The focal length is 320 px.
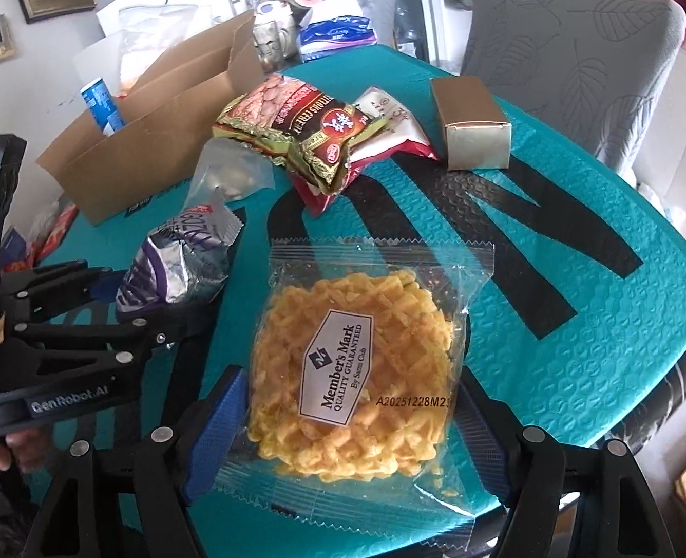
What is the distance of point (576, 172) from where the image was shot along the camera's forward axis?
165 millimetres

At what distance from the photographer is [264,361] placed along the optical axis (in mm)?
114

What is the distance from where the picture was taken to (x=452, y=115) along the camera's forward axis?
0.578 feet

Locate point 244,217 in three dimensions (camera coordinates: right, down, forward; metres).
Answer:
(-0.070, -0.044, 0.213)

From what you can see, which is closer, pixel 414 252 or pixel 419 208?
pixel 414 252

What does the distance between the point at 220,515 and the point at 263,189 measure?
21.1 cm

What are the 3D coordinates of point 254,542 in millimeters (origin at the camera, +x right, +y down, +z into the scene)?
(-36, 105, 91)

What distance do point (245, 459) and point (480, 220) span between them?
0.552 feet

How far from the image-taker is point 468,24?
1428 millimetres

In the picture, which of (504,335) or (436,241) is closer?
(504,335)

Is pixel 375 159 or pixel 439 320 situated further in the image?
pixel 375 159

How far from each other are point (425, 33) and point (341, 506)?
7.296 feet

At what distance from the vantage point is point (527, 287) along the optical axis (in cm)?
13.2

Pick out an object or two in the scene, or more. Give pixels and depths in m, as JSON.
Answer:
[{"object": "teal mat", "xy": [586, 317], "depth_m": 0.110}]

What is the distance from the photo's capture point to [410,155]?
0.704ft

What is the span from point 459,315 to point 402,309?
2.2 centimetres

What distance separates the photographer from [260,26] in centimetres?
43.9

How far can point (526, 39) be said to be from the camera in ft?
1.09
